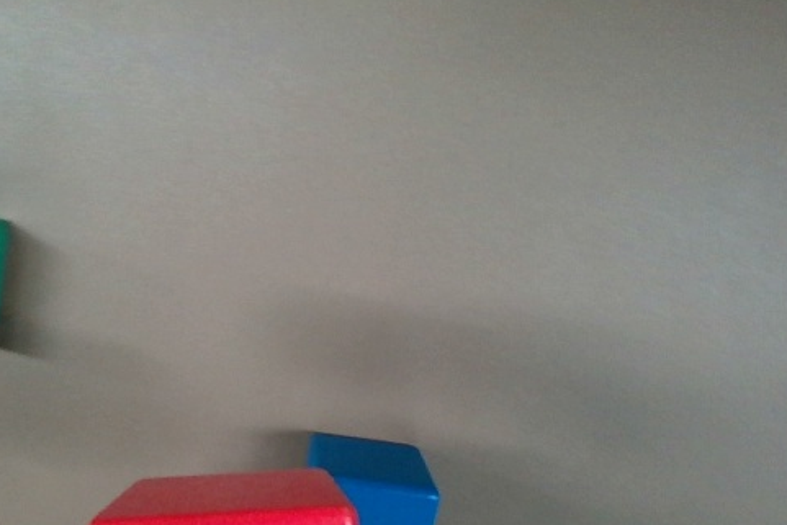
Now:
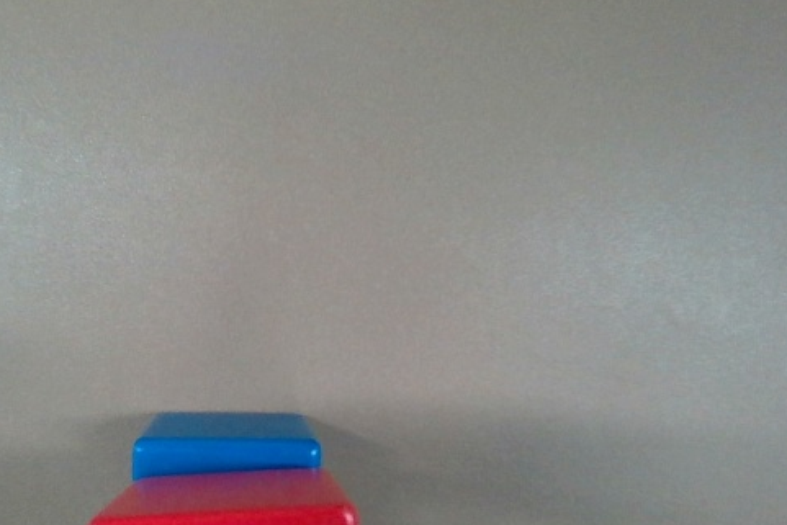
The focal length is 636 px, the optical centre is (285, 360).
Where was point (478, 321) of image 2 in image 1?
[565, 394]
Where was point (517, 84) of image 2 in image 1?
[634, 216]
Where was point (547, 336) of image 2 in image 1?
[616, 412]
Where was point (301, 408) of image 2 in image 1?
[419, 440]
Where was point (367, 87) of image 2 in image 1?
[511, 207]
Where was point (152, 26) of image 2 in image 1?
[350, 142]
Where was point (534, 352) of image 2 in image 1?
[603, 422]
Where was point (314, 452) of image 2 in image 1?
[436, 495]
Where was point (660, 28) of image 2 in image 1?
[765, 181]
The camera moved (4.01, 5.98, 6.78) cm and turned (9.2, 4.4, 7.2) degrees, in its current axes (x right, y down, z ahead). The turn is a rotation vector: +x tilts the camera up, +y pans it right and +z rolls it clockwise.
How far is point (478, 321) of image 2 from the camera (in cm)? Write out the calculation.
Match in image 1: (565, 394)
Lens distortion: small
Without the rotation = (565, 394) rotated by (-9.2, -4.4, -7.2) degrees = (521, 463)
Parallax in y = 463 - 321 = 142 px
Pixels from centre = 463 - 360 = 103 px
Depth = (focal length * move down - pixels from centre * move ahead) / parallax = (636 * 5.98 - 103 * 6.78) / 142 = (3803.28 - 698.34) / 142 = 3104.94 / 142 = 21.9 cm
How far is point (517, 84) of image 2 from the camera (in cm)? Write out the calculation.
Match in image 1: (634, 216)
Lens distortion: small
Without the rotation = (634, 216) rotated by (-9.2, -4.4, -7.2) degrees = (552, 287)
Parallax in y = 287 - 84 = 203 px
Pixels from centre = 287 - 360 = -73 px
Depth = (focal length * move down - pixels from centre * move ahead) / parallax = (636 * 5.98 - (-73) * 6.78) / 203 = (3803.28 - (-494.94)) / 203 = 4298.22 / 203 = 21.2 cm
